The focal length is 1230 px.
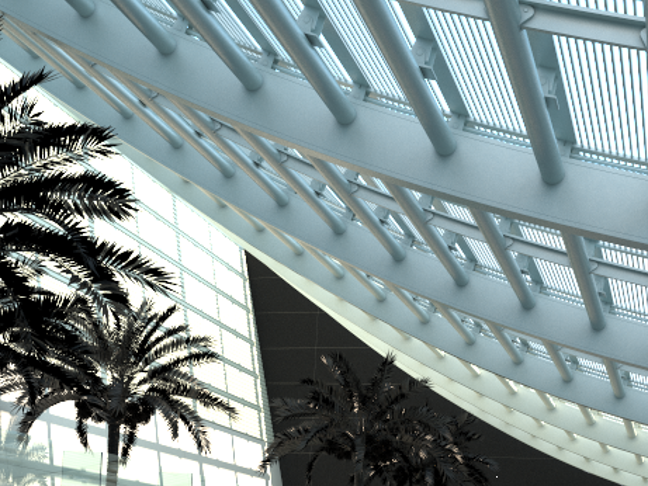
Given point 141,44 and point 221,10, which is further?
point 141,44

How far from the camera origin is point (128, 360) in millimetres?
23231

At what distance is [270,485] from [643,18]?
3508 centimetres

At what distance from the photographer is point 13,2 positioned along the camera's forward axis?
496 inches

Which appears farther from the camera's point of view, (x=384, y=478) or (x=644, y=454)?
(x=384, y=478)

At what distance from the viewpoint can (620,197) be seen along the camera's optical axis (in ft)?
34.2

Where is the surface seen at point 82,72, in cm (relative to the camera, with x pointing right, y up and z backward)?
(-330, 226, -1749)

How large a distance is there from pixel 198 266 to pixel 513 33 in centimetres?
3231

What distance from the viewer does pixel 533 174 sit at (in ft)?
35.0

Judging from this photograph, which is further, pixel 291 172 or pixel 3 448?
pixel 291 172

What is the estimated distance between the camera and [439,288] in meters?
17.0

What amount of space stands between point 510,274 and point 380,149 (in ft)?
13.9

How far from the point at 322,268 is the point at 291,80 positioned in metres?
12.7

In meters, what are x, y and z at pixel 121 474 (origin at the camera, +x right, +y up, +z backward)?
(-2.47, -2.77, -14.69)

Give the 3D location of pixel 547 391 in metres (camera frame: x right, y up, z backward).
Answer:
(4.04, -2.65, -22.25)

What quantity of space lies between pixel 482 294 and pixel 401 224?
144cm

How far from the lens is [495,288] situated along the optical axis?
16.8 meters

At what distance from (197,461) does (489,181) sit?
2575 centimetres

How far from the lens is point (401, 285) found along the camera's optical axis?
17.1 m

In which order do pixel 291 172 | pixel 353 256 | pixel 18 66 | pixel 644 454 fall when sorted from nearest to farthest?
pixel 291 172 < pixel 353 256 < pixel 18 66 < pixel 644 454

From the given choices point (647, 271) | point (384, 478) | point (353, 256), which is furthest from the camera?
point (384, 478)

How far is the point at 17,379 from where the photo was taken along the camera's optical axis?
2459cm

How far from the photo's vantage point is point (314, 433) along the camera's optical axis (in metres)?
28.8
